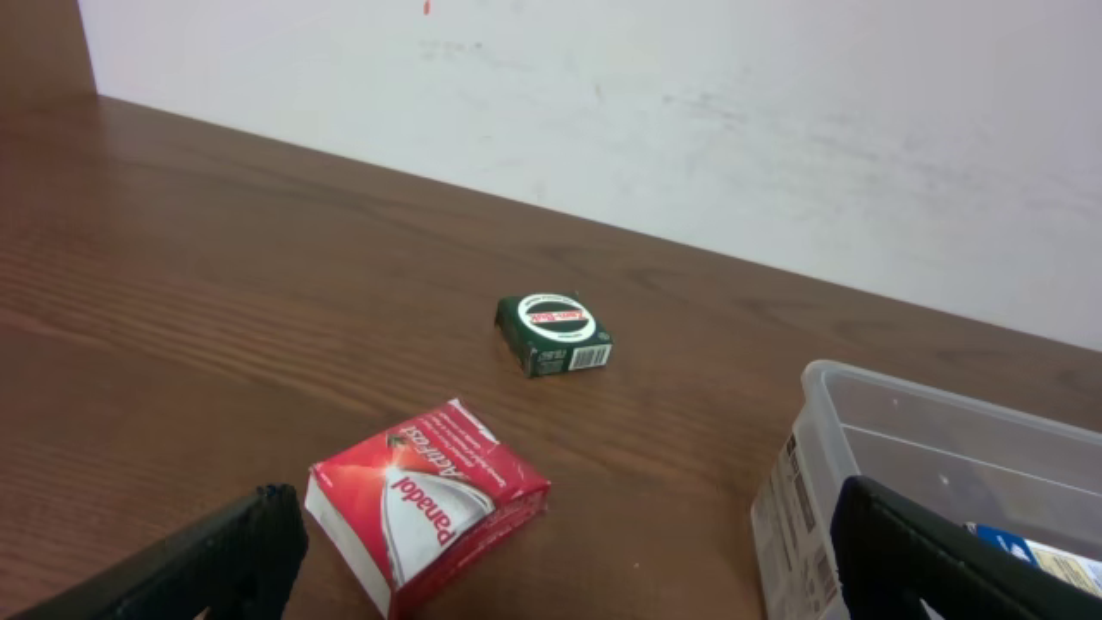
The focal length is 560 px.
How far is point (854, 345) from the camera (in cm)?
51.8
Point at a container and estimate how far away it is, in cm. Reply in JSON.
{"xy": [996, 465], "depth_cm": 29.5}
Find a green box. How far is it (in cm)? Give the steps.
Pixel: (557, 336)
Edge pixels: (506, 339), (601, 325)
Apparent size = √((601 - 506)² + (339 - 325)²) = 96 px
True size ≈ 6.8 cm
Depth = focal length × true size / apparent size = 560 × 6.8 / 96 = 39.7 cm
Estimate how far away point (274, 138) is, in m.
0.613
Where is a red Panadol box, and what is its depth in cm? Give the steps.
Pixel: (426, 491)
Edge pixels: (342, 551), (496, 441)
Apparent size = √((496 - 342)² + (551 - 441)²) = 189 px
True size ≈ 8.1 cm
Depth = focal length × true size / apparent size = 560 × 8.1 / 189 = 24.0 cm
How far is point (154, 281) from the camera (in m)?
0.375
